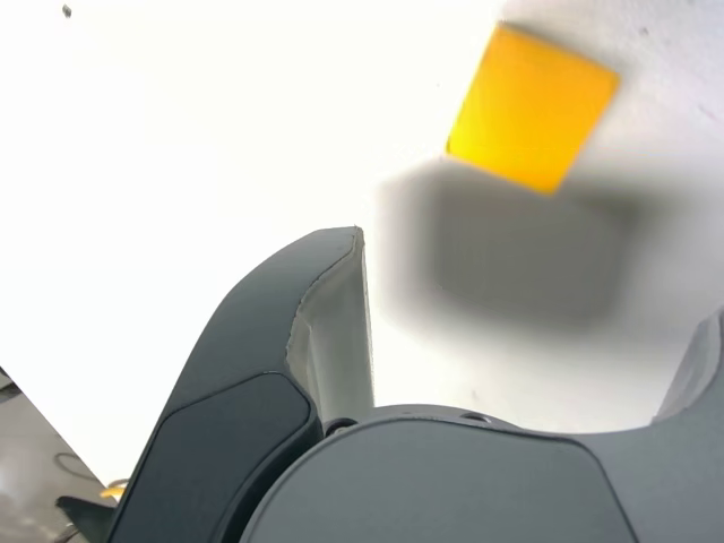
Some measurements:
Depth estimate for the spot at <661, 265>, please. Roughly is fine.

It's about 19cm away.

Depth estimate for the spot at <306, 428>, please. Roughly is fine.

It's about 7cm away.

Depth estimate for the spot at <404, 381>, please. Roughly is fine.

It's about 26cm away.

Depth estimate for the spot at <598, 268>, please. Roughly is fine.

It's about 20cm away.

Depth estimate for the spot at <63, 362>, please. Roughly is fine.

It's about 35cm away.

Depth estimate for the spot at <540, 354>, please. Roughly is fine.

It's about 23cm away.

